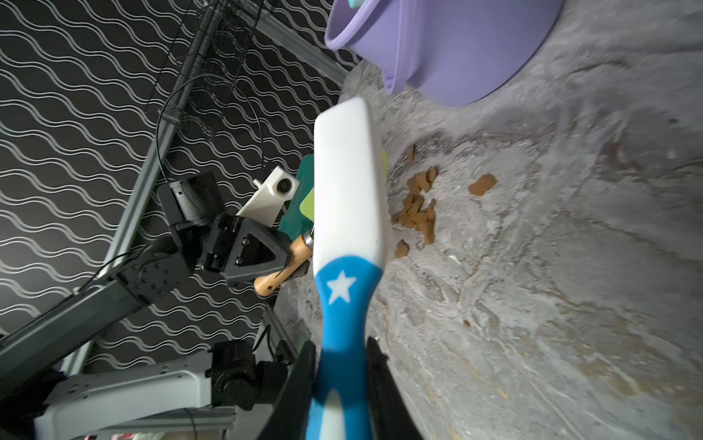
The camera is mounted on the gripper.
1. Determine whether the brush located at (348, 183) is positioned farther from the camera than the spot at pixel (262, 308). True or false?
False.
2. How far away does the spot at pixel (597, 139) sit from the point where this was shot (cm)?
19.0 cm or so.
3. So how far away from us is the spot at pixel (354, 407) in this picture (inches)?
Around 2.7 in.
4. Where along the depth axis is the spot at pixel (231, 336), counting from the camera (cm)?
Estimated at 70.1 cm.
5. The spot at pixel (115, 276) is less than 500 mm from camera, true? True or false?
True.
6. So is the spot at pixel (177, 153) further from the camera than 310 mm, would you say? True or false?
True.
